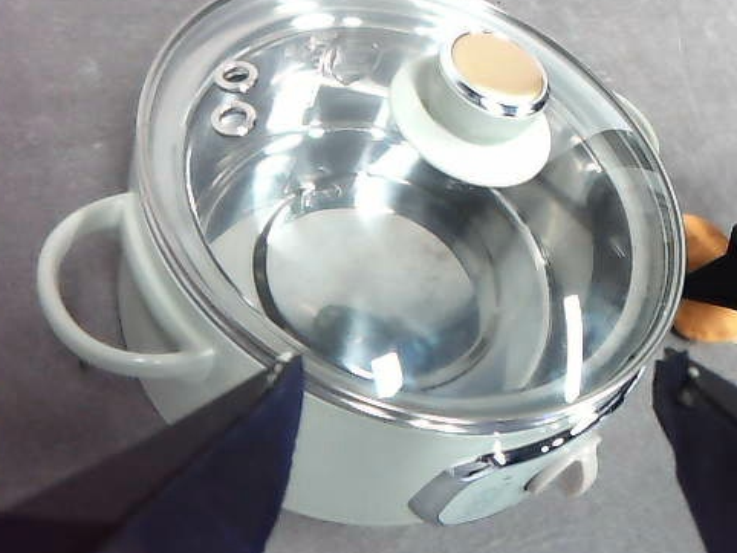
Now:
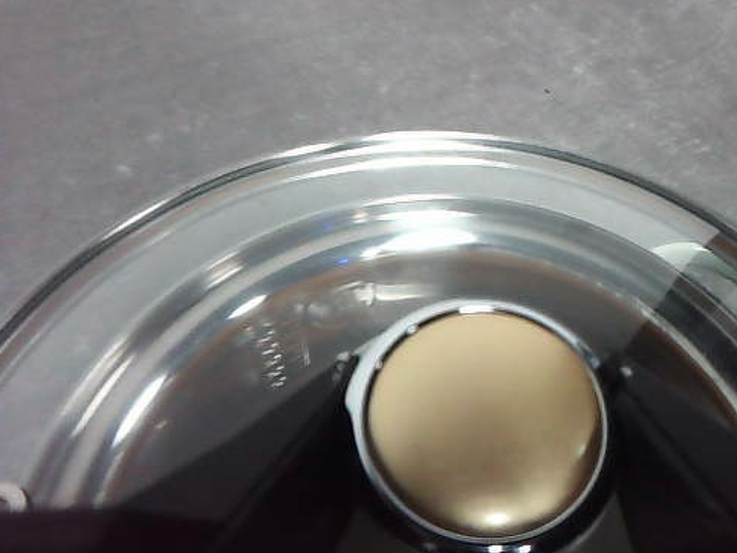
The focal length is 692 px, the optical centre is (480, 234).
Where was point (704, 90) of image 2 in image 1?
[616, 40]
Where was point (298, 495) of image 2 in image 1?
on the gripper
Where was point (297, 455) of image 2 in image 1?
on the gripper
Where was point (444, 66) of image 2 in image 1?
out of view
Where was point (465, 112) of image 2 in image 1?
out of view
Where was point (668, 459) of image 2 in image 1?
on the gripper
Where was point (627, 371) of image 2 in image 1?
on the gripper
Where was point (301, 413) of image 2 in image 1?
on the gripper
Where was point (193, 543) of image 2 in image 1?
on the gripper
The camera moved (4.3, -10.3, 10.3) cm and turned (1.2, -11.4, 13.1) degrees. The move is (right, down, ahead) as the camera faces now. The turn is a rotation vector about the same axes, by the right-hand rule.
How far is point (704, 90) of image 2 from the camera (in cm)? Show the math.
Match in image 1: (616, 40)
Lens distortion: small
Without the rotation = (616, 40) rotated by (-1.2, 11.4, -13.1) degrees = (714, 2)
Disparity in y = 2 − 90 = -88 px
Pixels from centre = 2 − 234 = -232 px
Depth = (focal length × move down − pixels from centre × move ahead) ÷ disparity = (692 × (-10.3) − (-232) × 10.3) ÷ (-88) = (-7127.6 − (-2389.6)) ÷ (-88) = -4738 ÷ (-88) = 53.8 cm
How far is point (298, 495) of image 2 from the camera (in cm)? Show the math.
Match in image 1: it moves with the camera, so can't triangulate
Estimated depth ≈ 9.3 cm
